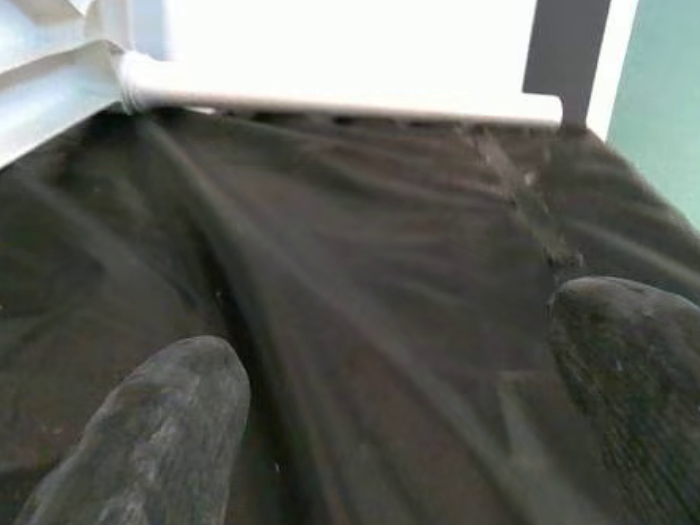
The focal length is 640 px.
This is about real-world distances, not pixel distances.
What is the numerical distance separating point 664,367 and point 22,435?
0.683 feet

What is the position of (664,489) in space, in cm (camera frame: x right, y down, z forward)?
(3.3, 2.4, 6.9)

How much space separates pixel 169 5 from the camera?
1.903 ft

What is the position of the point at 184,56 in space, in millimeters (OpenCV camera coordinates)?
(-155, -192, 595)

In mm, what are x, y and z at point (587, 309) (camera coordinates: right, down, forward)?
(33, 6, 90)

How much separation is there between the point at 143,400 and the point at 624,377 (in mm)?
58

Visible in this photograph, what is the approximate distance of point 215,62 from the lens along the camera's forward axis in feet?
1.967

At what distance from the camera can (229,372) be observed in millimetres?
94

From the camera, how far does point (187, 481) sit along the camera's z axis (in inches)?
2.86

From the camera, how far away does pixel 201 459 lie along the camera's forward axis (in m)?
0.077

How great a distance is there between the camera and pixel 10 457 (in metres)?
0.206

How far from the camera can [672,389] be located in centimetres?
7.2

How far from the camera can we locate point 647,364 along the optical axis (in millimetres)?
77

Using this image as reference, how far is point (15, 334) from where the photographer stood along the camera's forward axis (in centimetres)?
25.7
